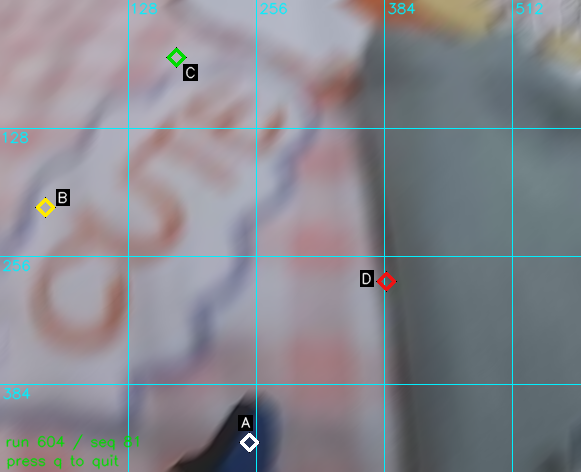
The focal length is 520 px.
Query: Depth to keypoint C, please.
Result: I'd say 19.9 cm.
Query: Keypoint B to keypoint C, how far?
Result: 8.8 cm
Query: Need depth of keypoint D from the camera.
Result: Its depth is about 13.8 cm.
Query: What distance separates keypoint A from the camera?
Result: Around 10.1 cm.
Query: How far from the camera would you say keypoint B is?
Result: Around 14.3 cm.
